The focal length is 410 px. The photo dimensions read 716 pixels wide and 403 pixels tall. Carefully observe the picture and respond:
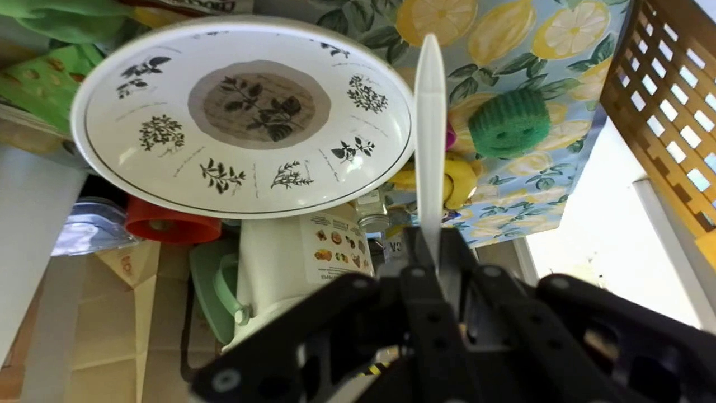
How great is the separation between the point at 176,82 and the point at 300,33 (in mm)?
163

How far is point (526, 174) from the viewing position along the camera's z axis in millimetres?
694

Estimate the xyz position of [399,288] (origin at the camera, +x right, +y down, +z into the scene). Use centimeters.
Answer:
(1.2, 2.6, 12.3)

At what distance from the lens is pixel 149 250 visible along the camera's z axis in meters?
0.639

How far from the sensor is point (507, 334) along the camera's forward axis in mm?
100

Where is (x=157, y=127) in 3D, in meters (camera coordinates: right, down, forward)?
(-0.210, -0.078, 0.426)

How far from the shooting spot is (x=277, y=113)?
458mm

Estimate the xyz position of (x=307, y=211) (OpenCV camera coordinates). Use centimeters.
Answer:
(-7.0, 1.3, 54.7)

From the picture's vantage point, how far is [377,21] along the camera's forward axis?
1.220ft

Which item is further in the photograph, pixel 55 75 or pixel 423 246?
pixel 55 75

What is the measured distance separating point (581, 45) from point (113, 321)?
2.493 ft

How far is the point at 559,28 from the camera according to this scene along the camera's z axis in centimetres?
41.0

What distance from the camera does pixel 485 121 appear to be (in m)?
0.498

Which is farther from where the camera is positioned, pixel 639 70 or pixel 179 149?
pixel 639 70

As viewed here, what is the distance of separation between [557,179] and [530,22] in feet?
1.322

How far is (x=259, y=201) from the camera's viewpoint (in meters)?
0.535

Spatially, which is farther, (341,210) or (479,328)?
(341,210)

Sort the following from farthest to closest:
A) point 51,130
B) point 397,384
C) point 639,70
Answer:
point 639,70 > point 51,130 > point 397,384

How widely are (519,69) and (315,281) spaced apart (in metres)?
0.368

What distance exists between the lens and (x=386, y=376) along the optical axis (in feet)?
0.287

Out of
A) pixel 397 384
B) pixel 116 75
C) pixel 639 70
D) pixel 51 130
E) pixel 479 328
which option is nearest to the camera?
pixel 397 384

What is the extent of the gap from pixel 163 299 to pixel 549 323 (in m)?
0.643

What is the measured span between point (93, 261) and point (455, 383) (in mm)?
788
